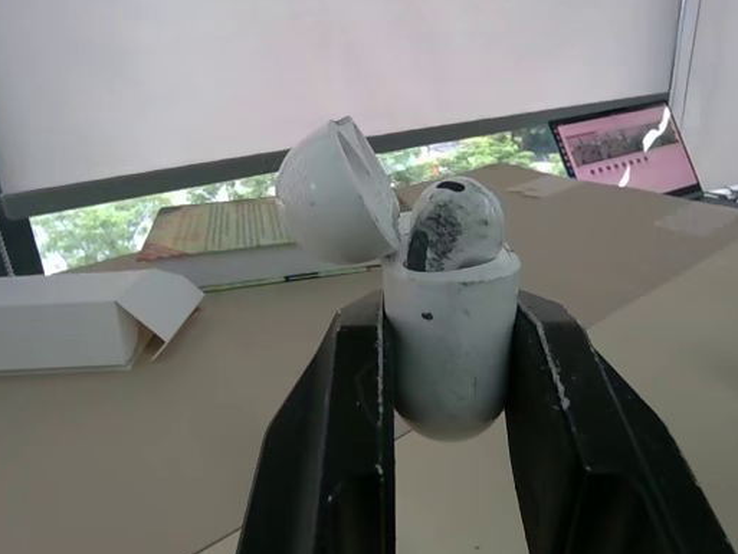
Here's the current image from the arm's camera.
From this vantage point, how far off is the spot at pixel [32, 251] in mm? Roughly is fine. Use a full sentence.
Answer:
The camera is separated from the spot at pixel [32, 251] by 634 mm.
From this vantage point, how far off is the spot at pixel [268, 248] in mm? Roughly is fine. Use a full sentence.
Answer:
The camera is separated from the spot at pixel [268, 248] by 452 mm.
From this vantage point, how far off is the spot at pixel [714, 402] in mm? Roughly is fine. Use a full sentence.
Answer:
The camera is separated from the spot at pixel [714, 402] by 284 mm.
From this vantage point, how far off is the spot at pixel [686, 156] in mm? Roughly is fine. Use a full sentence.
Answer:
The camera is separated from the spot at pixel [686, 156] by 1092 mm.
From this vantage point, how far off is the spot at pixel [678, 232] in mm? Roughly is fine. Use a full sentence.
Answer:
The camera is separated from the spot at pixel [678, 232] by 514 mm.
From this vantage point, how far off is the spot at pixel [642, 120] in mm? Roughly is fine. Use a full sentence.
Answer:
The camera is separated from the spot at pixel [642, 120] by 1024 mm.
